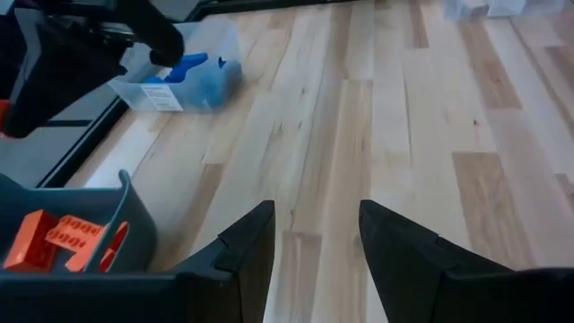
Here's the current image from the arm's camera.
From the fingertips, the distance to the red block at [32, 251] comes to 33.6 centimetres.
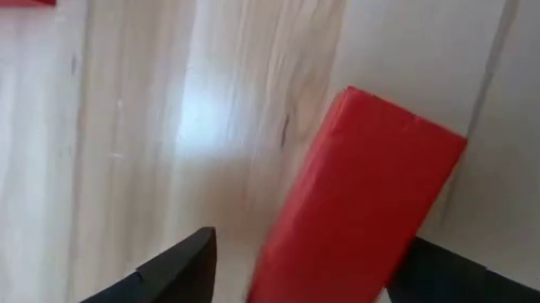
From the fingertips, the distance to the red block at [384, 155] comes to 4.3 centimetres.
